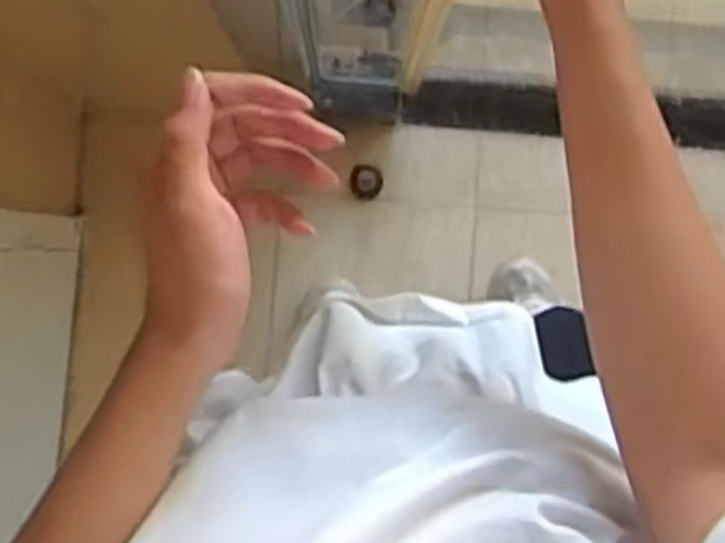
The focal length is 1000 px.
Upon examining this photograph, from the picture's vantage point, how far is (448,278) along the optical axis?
1.480m

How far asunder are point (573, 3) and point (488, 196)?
40.60 inches

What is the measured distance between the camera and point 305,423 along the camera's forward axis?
0.472 meters

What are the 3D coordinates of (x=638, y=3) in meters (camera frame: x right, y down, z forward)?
(0.432, -0.420, 1.501)

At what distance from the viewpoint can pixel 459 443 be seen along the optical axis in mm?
468

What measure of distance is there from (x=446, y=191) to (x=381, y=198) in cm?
9.7

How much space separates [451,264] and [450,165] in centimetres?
14.9

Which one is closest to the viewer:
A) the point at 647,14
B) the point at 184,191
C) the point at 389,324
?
the point at 184,191

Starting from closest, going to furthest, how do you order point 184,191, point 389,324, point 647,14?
point 184,191 → point 389,324 → point 647,14

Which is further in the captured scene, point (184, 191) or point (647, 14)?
point (647, 14)

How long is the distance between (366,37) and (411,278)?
368mm

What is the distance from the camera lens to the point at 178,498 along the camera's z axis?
442 millimetres

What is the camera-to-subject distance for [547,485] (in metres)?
0.462

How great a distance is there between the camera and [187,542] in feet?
1.390

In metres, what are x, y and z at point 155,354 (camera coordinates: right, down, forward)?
(-0.084, 0.033, 0.424)

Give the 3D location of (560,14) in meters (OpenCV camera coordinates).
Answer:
(0.094, -0.121, 0.457)

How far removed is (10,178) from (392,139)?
1.887 ft

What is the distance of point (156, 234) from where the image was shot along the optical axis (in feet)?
1.380

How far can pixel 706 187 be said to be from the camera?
1456 mm

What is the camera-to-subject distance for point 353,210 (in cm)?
148.3

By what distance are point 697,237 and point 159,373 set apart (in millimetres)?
243
